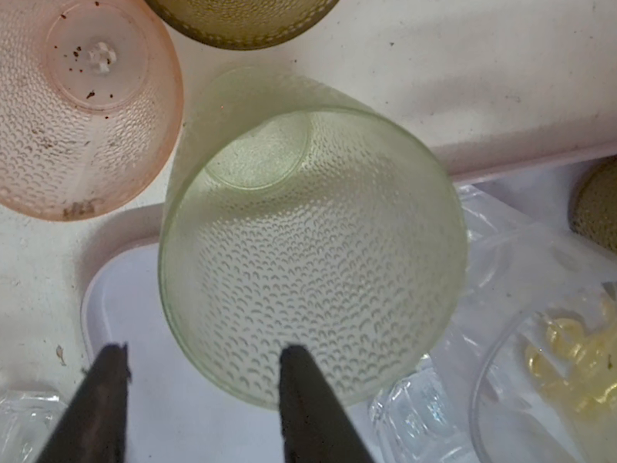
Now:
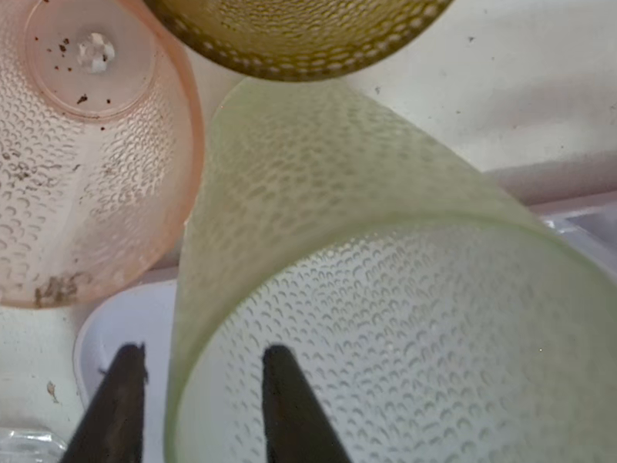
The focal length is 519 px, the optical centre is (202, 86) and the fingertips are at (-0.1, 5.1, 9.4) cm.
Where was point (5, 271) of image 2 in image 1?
[41, 198]
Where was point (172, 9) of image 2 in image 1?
[161, 4]
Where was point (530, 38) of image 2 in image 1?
[437, 43]
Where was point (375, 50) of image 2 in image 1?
[296, 28]
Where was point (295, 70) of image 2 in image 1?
[244, 42]
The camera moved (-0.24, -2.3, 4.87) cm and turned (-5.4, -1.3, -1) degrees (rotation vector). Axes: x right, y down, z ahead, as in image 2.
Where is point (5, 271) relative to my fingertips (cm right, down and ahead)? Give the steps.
Match in image 1: (41, 198)
Lens distortion: small
Corrected for the turn = (41, 198) rotated by (5.4, 1.3, 1) degrees = (55, 144)
Shift in y = 144 − 271 = -127 px
Pixels from centre = 144 − 86 = 58 px
Depth = (focal length × move down − pixels from centre × move ahead) / shift = (519 × (-2.3) − 58 × 4.87) / (-127) = (-1193.7 − 282.46) / (-127) = -1476.16 / (-127) = 11.6 cm
Right of the camera ≈ -4.4 cm
Down from the camera ≈ 3.9 cm
From the fingertips = (right, down, depth) − fingertips = (-4.4, 3.9, 11.6) − (-0.1, 5.1, 9.4) = (-4.3, -1.2, 2.2) cm
Between the fingers? no
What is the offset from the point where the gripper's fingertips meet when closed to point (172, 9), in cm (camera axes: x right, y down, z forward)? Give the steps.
Match in image 1: (161, 4)
Lens distortion: small, but non-square pixels can throw off triangulation
Depth by eye ≈ 10.3 cm
Right of the camera = (x − centre x) × depth / focal length = (172 − 202) × 10.3 / 519 = -0.6 cm
Down from the camera = (y − centre y) × depth / focal length = (9 − 86) × 10.3 / 519 = -1.5 cm
From the fingertips = (right, down, depth) − fingertips = (-0.6, -1.5, 10.3) − (-0.1, 5.1, 9.4) = (-0.5, -6.6, 0.9) cm
Between the fingers? no
